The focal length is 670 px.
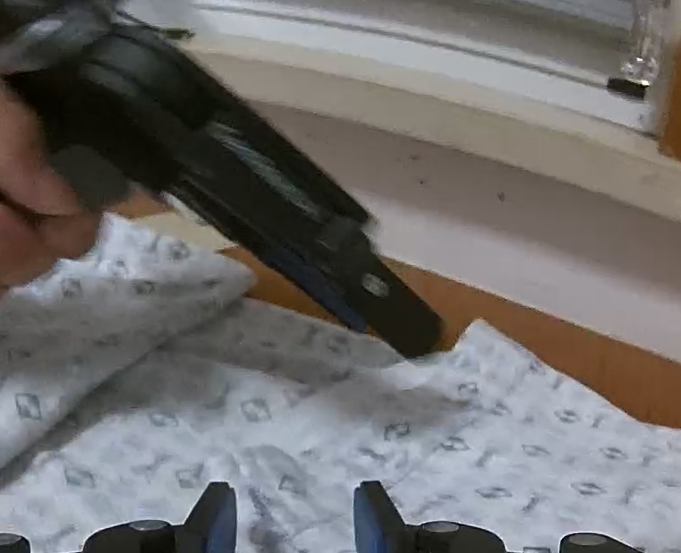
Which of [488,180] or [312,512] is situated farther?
[488,180]

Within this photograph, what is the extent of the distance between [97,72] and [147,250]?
18.8cm

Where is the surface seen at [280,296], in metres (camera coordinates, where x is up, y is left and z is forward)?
(-0.010, 0.032, 0.351)

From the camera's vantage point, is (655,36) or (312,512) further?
(655,36)

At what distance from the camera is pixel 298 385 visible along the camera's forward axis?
0.866ft

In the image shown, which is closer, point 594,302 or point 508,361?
point 508,361

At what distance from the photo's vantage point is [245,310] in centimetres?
31.9

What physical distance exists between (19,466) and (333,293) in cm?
11.5

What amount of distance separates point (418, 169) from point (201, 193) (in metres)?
0.255

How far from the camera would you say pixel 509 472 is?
0.734 feet

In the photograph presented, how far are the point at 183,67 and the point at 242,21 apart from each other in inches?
16.09

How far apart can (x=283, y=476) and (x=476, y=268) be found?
0.758ft

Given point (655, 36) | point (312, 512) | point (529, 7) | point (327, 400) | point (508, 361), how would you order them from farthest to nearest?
point (529, 7) > point (655, 36) > point (508, 361) > point (327, 400) > point (312, 512)

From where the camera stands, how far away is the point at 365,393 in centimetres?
26.4

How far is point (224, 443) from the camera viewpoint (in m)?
0.225

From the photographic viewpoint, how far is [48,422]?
0.203 metres

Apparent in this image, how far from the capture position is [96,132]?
171 mm

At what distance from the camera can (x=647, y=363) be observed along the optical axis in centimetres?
35.2

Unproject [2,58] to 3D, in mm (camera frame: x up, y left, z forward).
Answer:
(62, 91, 160)

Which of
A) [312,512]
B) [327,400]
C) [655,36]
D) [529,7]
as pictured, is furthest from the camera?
[529,7]

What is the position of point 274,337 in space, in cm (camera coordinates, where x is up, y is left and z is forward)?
(-2.8, 3.0, 30.1)

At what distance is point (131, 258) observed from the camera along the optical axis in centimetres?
32.9

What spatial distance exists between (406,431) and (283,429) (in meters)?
0.046
